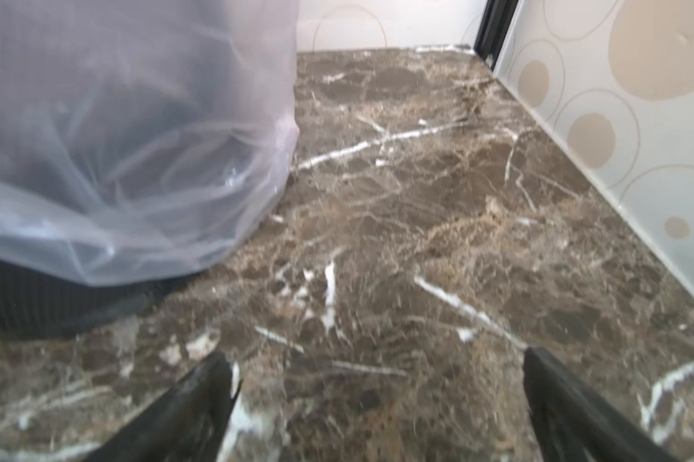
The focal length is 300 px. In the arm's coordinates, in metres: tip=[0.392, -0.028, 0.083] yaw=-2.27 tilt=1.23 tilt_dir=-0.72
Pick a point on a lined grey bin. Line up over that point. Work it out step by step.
Lined grey bin: pixel (62, 112)
Going straight down, the gripper lands at: (369, 415)
Offset right in the picture ≈ -0.091 m
Offset up in the picture ≈ 0.043 m
Picture right, in the arm's axes = (cos(yaw), sin(yaw)) = (cos(-2.27), sin(-2.27)) = (-0.644, -0.765)
Picture up, in the arm's axes = (-sin(yaw), cos(yaw)) = (0.765, -0.644)
Move = offset right × picture right + offset up × picture up = -0.091 × (-0.644, -0.765) + 0.043 × (0.765, -0.644) = (0.091, 0.042) m
Goal = tip + move = (0.392, -0.028) + (0.091, 0.042) = (0.483, 0.014) m
Length of the move = √(0.091² + 0.042²) = 0.100 m
Lined up before the move (within 0.02 m)? 0.100 ≥ 0.02, so no
